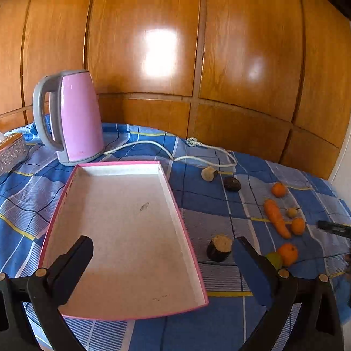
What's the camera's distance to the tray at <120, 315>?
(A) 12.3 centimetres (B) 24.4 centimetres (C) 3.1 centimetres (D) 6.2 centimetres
(A)
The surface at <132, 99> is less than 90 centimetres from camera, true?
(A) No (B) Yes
(B)
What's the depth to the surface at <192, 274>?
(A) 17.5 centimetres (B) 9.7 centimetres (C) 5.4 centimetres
(A)
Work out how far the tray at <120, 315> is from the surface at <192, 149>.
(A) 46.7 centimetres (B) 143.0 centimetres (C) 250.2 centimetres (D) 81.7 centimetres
(A)
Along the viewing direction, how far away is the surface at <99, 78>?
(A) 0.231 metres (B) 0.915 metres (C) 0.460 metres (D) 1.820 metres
(C)
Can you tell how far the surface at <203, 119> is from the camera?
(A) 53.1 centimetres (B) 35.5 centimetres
(A)
